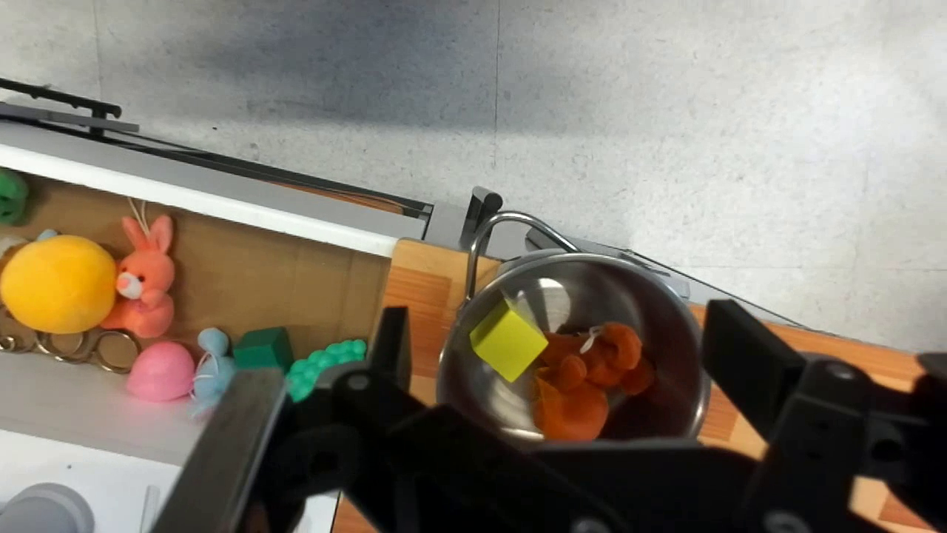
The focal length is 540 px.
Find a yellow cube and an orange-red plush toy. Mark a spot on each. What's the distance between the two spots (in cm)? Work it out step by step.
Yellow cube: pixel (508, 342), depth: about 29.5 cm
Orange-red plush toy: pixel (604, 358), depth: about 29.0 cm
Gap across the image: about 5.1 cm
Depth gap = 29.5 - 29.0 = 0.5 cm
Distance = sqrt(gap across the image^2 + depth gap^2) = sqrt(5.1^2 + 0.5^2) = 5.1 cm
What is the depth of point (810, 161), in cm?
88.9
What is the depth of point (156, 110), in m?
0.850
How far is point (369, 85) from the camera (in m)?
0.852
